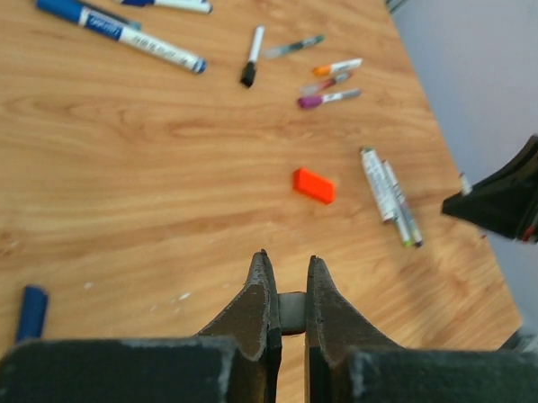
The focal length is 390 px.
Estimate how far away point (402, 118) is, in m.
0.65
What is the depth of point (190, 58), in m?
0.38
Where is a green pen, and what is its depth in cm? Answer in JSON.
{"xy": [277, 51], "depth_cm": 48.9}
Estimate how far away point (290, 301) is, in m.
0.10
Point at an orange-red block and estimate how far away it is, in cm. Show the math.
Pixel: (312, 184)
Edge pixels: (293, 175), (334, 196)
Size in the image = √((334 − 293)² + (196 − 175)²) = 46 px
Actual size ≈ 5.4 cm
Depth = focal length × actual size ÷ size in the image = 390 × 5.4 ÷ 46 = 45.8 cm
